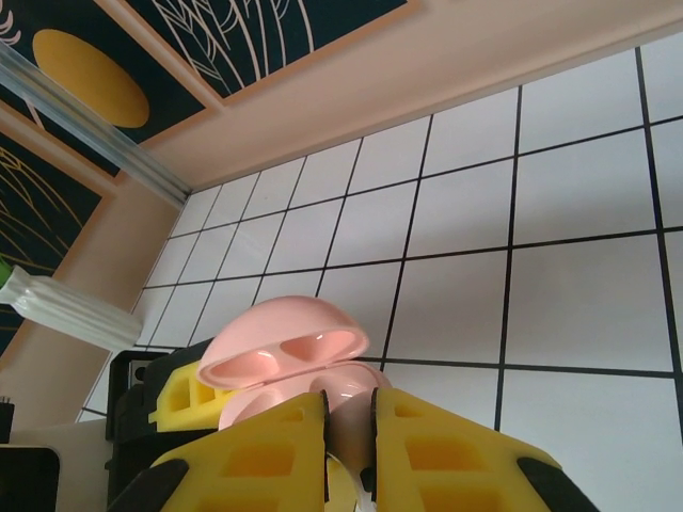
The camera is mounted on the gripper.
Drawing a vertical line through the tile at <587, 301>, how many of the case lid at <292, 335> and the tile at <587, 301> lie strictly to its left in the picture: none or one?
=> One
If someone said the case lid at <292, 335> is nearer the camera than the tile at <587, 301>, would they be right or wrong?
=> Right
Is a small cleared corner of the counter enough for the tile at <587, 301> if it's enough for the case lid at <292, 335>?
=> No
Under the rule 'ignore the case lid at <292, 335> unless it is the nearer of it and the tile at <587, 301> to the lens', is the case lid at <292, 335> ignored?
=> No
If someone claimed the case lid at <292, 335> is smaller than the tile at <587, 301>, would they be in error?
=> No
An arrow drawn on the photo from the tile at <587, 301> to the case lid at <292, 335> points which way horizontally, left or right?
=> Left
